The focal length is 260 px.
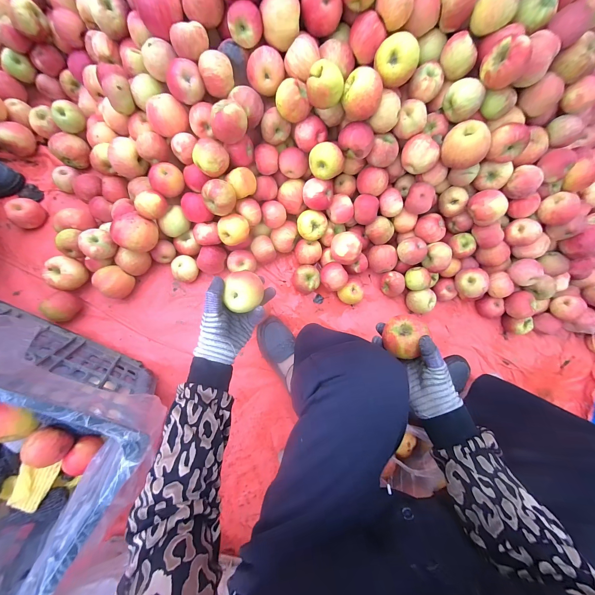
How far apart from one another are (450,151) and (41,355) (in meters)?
0.880

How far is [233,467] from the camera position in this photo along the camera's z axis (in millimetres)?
638

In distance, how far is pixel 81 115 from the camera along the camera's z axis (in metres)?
0.649

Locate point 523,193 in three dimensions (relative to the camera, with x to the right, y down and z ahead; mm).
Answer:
(518, -238, 597)

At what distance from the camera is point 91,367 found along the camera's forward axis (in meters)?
0.510

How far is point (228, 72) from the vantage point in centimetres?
51.1

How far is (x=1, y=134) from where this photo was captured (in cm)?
62.9

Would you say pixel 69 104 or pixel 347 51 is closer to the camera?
pixel 347 51

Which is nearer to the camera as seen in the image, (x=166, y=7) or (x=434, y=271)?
(x=166, y=7)

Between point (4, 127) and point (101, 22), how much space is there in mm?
354

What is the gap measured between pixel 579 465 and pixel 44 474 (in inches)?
34.37

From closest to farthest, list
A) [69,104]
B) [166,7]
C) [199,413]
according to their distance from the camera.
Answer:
[199,413] < [166,7] < [69,104]

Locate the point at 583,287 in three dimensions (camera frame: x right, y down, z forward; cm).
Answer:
(79.9, -2.9, 72.9)

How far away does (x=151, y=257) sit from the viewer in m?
0.656

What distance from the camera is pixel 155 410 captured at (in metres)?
0.462

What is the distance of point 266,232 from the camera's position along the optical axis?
698 millimetres

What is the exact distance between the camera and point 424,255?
671 mm

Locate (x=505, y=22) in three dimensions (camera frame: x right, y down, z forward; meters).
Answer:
(0.373, -0.493, 0.468)

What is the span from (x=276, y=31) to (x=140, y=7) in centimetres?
25.5

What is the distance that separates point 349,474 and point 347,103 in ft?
2.009

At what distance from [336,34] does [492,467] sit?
31.52 inches

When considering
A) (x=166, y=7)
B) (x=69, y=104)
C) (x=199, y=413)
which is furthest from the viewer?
(x=69, y=104)

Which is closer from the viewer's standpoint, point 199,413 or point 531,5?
point 199,413
